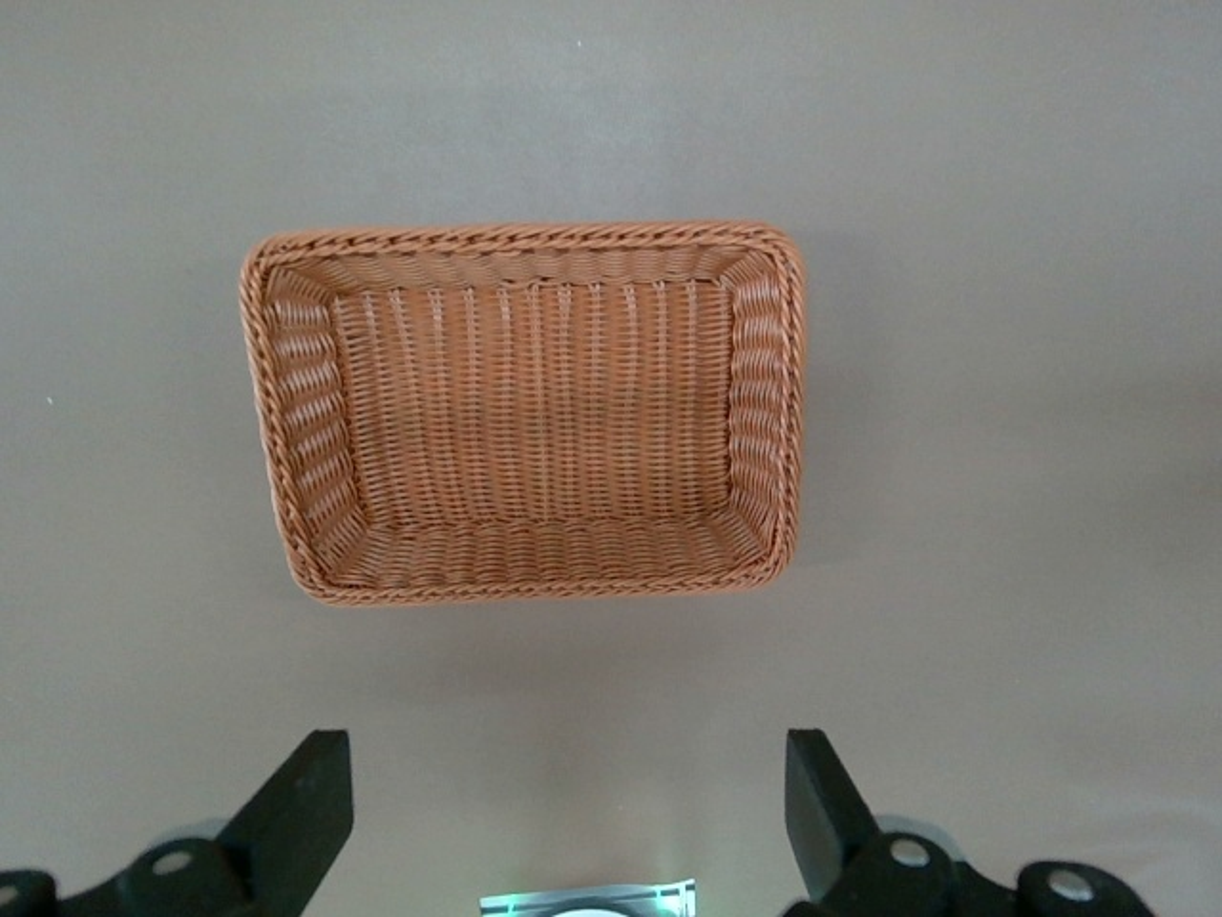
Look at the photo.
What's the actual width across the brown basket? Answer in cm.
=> 24.0
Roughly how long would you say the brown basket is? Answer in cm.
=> 34.2
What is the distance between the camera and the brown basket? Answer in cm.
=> 48.2
